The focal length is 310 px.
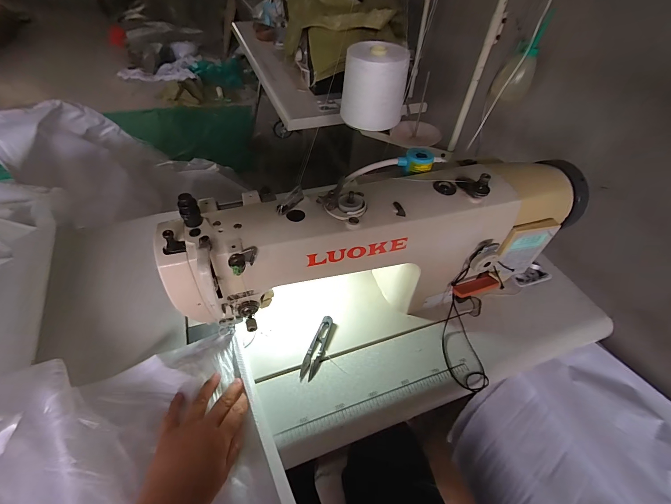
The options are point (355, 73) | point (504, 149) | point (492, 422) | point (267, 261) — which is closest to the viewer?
point (267, 261)

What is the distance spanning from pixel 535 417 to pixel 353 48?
87.2 centimetres

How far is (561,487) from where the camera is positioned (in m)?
0.542

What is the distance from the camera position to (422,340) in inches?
19.73

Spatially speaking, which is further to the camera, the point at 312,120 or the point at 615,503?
the point at 312,120

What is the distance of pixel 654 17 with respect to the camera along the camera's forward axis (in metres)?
0.652

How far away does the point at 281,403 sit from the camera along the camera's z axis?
0.421 metres

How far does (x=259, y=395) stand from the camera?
16.49 inches

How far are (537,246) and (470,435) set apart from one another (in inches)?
17.00

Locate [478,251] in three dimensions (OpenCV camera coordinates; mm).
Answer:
(203, 0, 440)

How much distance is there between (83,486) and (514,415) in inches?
27.24

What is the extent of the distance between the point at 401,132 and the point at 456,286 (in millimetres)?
489

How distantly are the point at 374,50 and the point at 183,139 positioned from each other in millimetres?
2274

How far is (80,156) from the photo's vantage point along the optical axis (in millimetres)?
1208

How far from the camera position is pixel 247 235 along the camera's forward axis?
1.083 ft

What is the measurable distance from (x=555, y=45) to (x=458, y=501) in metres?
1.276

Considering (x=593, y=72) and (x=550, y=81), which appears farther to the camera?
(x=550, y=81)

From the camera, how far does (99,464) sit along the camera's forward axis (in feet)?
1.096

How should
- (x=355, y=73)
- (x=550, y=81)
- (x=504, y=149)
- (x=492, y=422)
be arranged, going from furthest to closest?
(x=504, y=149) > (x=550, y=81) > (x=355, y=73) > (x=492, y=422)

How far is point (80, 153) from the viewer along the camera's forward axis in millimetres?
1205

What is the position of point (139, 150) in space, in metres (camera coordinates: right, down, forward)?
(-0.953, -0.491, 1.504)

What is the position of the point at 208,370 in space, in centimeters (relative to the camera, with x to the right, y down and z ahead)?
(-18.0, 16.8, 44.0)
